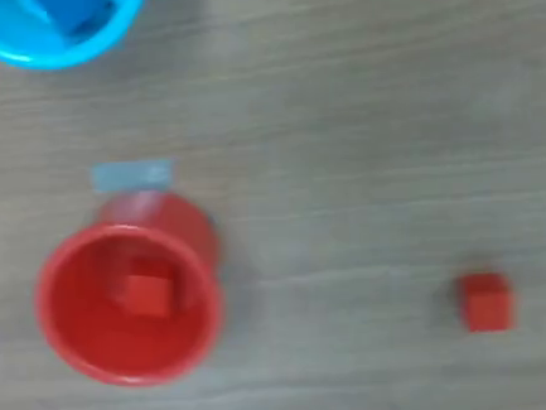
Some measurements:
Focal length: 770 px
### How wide should I open the fingers to get around the red cup located at [144, 293] in centimeters?
8.9cm.

### Find the distance between the table located at [370, 153] and the camera. Answer in centimeters.
43.4cm.

### I want to know how far the red cup located at [144, 293] is from the camera. Answer in centimeters.
44.3cm.

